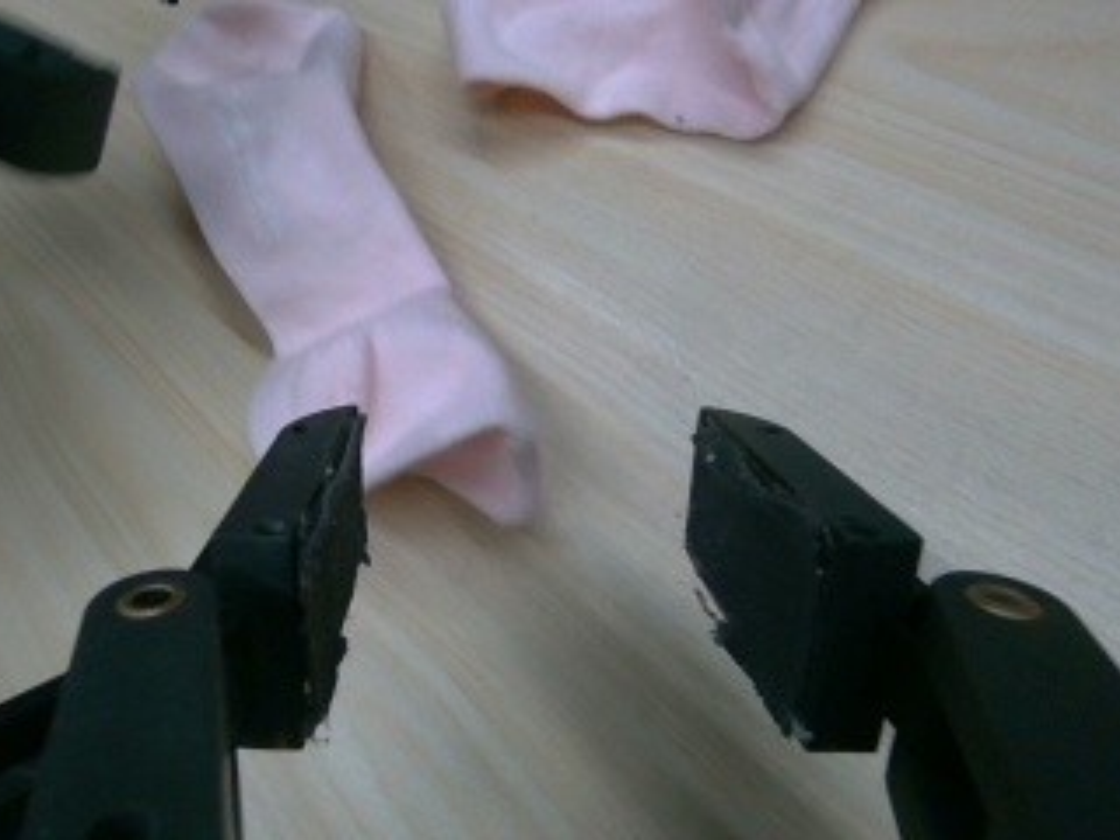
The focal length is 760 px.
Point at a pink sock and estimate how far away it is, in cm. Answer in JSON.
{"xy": [705, 64], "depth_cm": 17.5}
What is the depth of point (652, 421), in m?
0.14
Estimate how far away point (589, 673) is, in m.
0.12
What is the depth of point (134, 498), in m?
0.17
